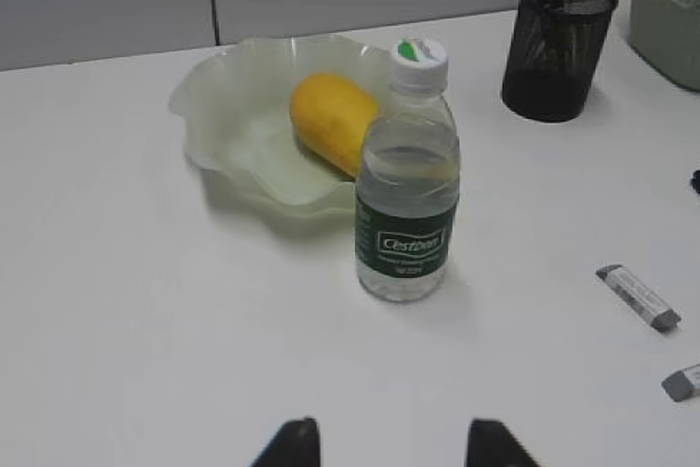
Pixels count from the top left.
Query: Disregarding distance from the camera, which is smaller: the bottle or the white cap at (x=418, y=58)?
Result: the white cap
Query: Tell me whether the plate at (x=229, y=100) is left or right of the bottle in the image.
Result: left
Query: How does the bottle compare with the plate at (x=229, y=100) in distance from the camera? Answer farther or closer.
Result: closer
Query: Relative to where the plate at (x=229, y=100) is, is the white cap at (x=418, y=58) closer to the lens or farther from it?
Result: closer
Query: Given that the plate at (x=229, y=100) won't move, must the white cap at (x=418, y=58) go left or right to reach it?
Result: left
Query: Judging by the image, which way, down or up, should the white cap at (x=418, y=58) go to reach the bottle?
Result: down
